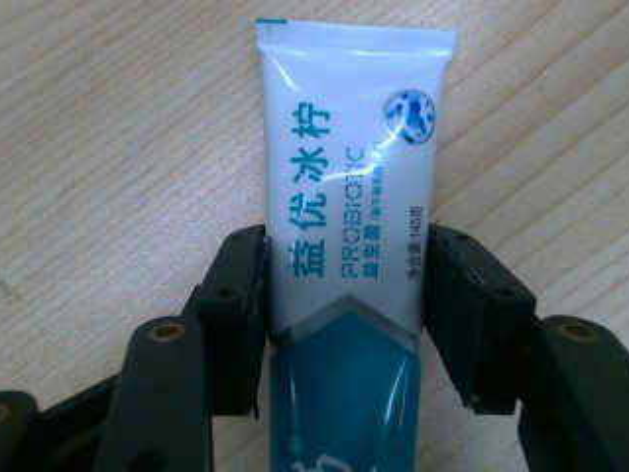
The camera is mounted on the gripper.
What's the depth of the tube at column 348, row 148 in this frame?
The tube at column 348, row 148 sits 3.7 inches from the camera.
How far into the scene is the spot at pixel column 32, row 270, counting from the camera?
Measured from the camera, the spot at pixel column 32, row 270 is 4.4 inches away.
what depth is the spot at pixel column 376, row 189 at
The spot at pixel column 376, row 189 is at a depth of 3.7 inches.
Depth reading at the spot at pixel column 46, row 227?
The camera sees the spot at pixel column 46, row 227 at a depth of 4.3 inches.
